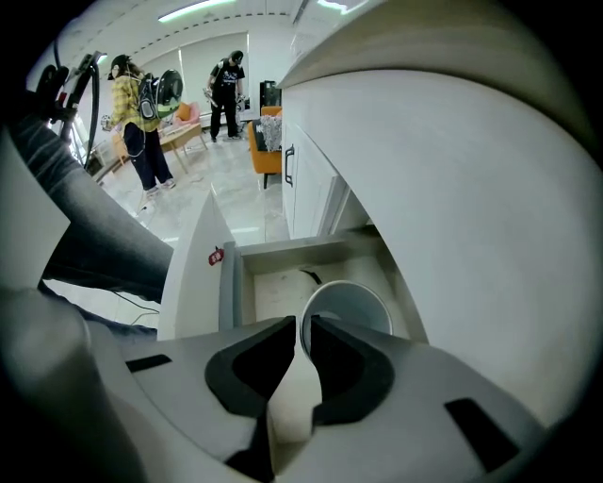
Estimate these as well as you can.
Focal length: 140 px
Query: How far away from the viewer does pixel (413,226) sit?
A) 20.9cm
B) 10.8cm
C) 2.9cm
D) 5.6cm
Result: D
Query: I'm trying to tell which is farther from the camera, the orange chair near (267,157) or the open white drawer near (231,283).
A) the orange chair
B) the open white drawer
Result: A
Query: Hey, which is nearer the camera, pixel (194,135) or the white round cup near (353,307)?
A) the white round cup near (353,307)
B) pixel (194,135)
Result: A
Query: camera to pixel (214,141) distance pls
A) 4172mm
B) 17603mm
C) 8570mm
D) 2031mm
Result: D
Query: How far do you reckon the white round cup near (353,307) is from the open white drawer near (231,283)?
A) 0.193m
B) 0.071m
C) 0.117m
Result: C
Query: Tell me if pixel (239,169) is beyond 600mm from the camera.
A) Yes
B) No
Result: A
